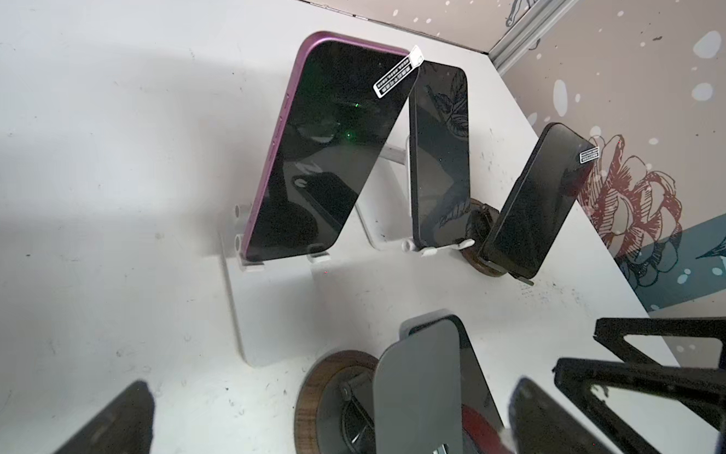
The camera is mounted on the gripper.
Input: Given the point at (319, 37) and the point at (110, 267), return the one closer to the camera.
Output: The point at (319, 37) is nearer the lens.
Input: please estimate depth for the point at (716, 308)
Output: About 23.2 in.
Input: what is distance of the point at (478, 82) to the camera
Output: Approximately 26.0 in.
